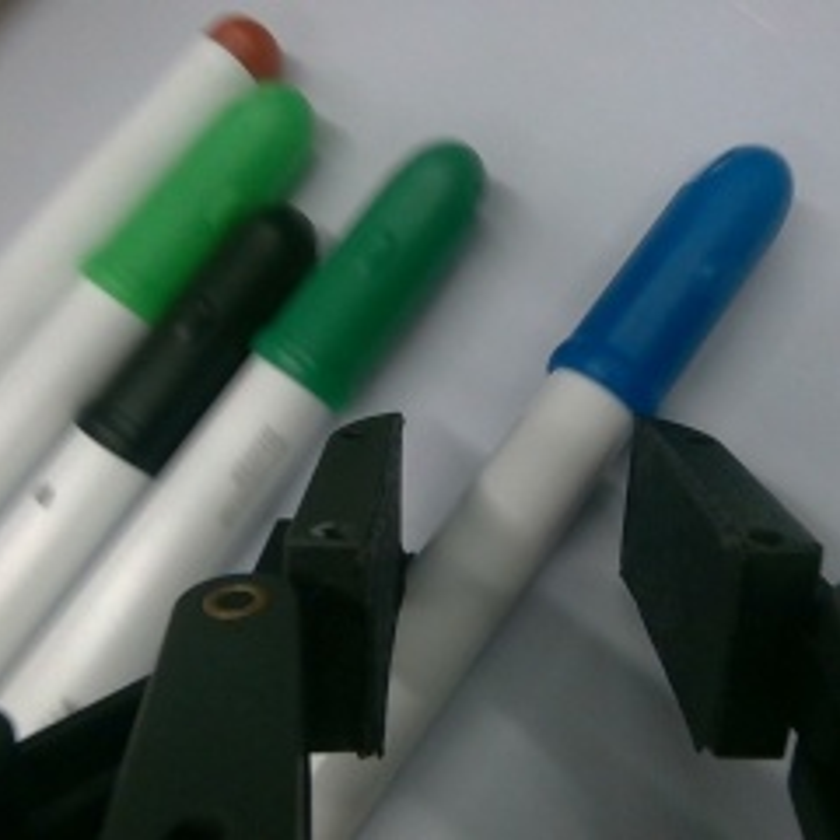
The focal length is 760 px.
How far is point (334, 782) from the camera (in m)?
0.09
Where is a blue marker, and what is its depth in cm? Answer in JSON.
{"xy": [670, 292], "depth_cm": 10.8}
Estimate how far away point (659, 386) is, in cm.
10.9
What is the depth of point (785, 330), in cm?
11.6
